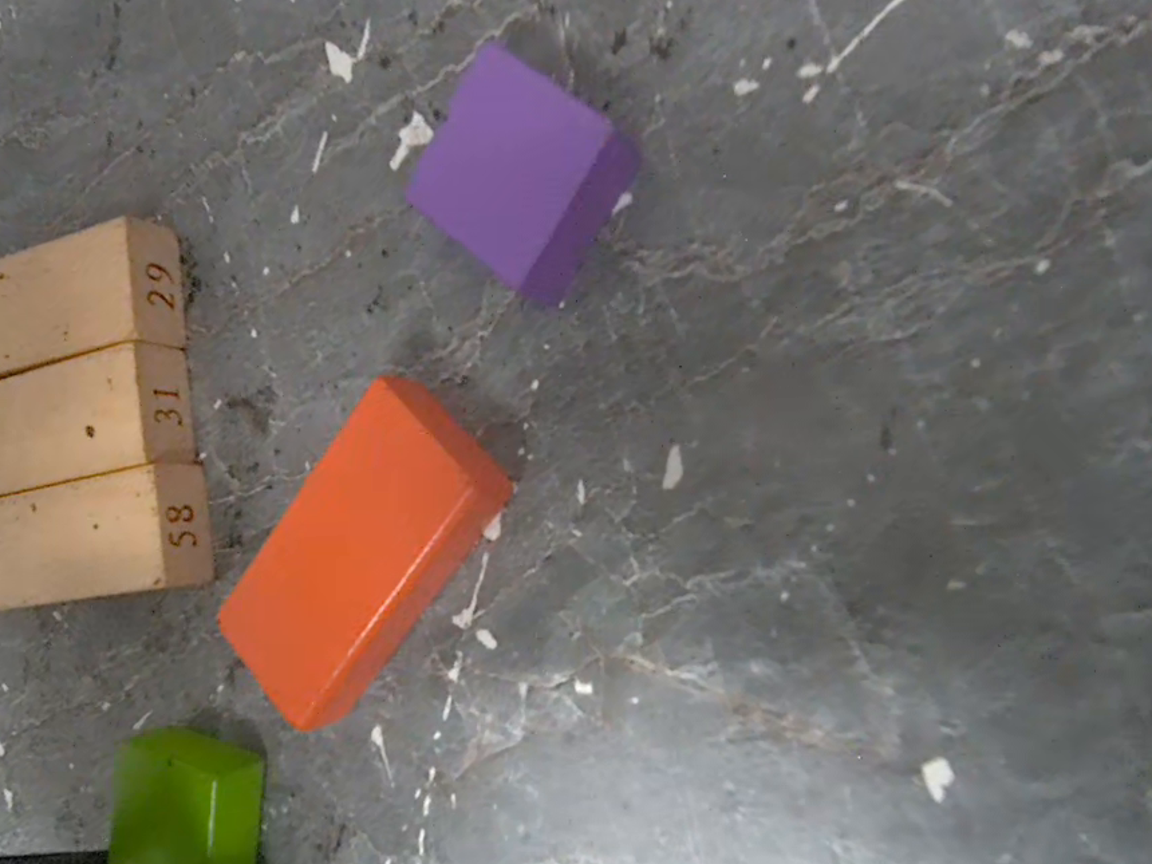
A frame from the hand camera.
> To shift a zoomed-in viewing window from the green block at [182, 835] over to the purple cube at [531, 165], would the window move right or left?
Right
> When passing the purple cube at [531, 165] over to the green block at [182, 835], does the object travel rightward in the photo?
No
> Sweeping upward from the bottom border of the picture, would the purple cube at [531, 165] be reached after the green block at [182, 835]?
Yes
